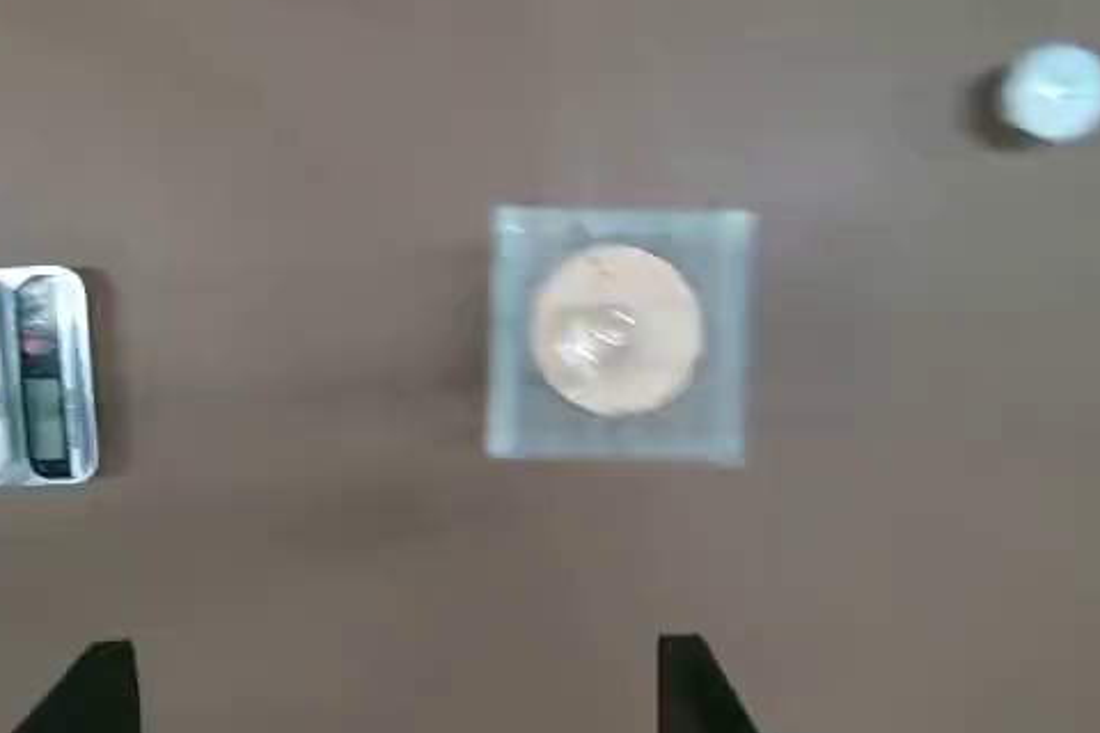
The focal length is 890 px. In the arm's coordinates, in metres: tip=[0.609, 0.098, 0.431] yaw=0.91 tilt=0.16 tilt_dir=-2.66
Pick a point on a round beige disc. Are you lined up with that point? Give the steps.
Round beige disc: at (658, 289)
Going straight down, the gripper lands at: (526, 411)
Offset right in the picture ≈ 0.065 m
Offset up in the picture ≈ 0.062 m
Picture right, in the arm's axes = (cos(yaw), sin(yaw)) = (cos(0.91), sin(0.91)) = (0.614, 0.790)
Picture up, in the arm's axes = (-sin(yaw), cos(yaw)) = (-0.790, 0.614)
Move = offset right * picture right + offset up * picture up = 0.065 * (0.614, 0.790) + 0.062 * (-0.790, 0.614) = (-0.009, 0.089) m
Goal = tip + move = (0.609, 0.098) + (-0.009, 0.089) = (0.600, 0.187) m
Distance to move = sqrt((-0.009)^2 + 0.089^2) = 0.089 m
Lined up (within 0.02 m)? 0.089 >= 0.02, so no
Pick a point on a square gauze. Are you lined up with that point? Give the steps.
Square gauze: at (521, 333)
Going straight down, the gripper lands at: (526, 411)
Offset right in the picture ≈ -0.003 m
Offset up in the picture ≈ 0.040 m
Picture right, in the arm's axes = (cos(yaw), sin(yaw)) = (cos(0.91), sin(0.91)) = (0.614, 0.790)
Picture up, in the arm's axes = (-sin(yaw), cos(yaw)) = (-0.790, 0.614)
Move = offset right * picture right + offset up * picture up = -0.003 * (0.614, 0.790) + 0.040 * (-0.790, 0.614) = (-0.033, 0.022) m
Goal = tip + move = (0.609, 0.098) + (-0.033, 0.022) = (0.576, 0.120) m
Distance to move = sqrt((-0.033)^2 + 0.022^2) = 0.040 m
Lined up (within 0.02 m)? 0.040 >= 0.02, so no
